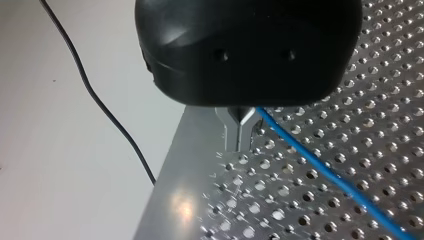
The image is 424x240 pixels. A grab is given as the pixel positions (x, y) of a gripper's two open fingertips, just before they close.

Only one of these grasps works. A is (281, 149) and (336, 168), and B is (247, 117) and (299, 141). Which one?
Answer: B

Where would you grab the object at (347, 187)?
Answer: [[294, 180], [335, 144]]

